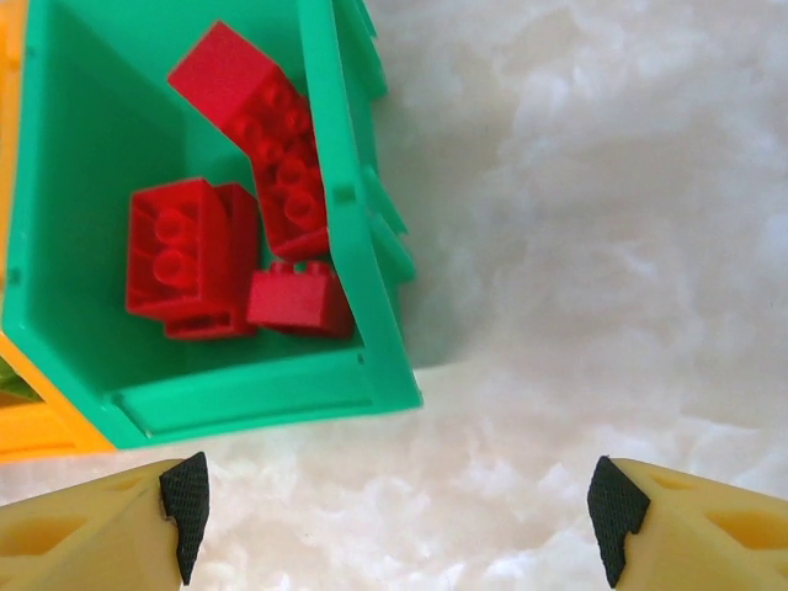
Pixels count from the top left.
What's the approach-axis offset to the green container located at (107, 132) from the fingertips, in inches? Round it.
5

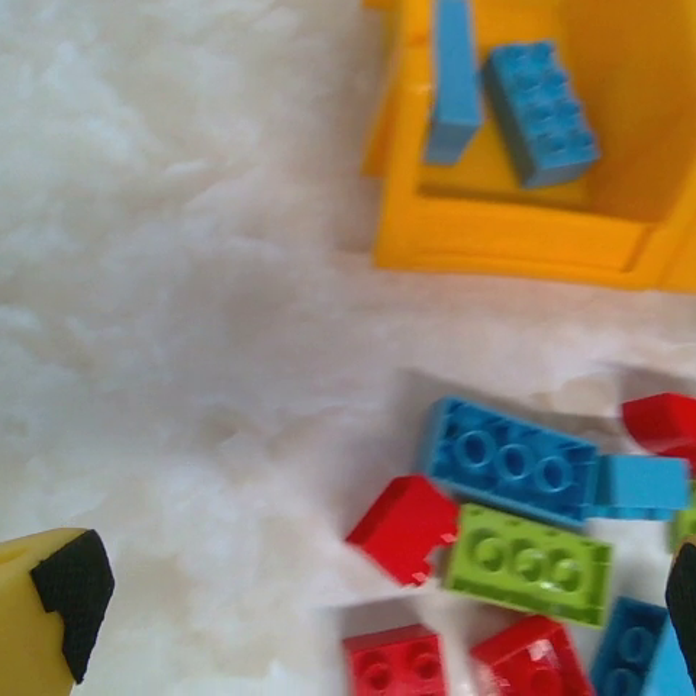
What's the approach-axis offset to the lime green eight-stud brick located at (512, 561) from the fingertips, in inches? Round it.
3

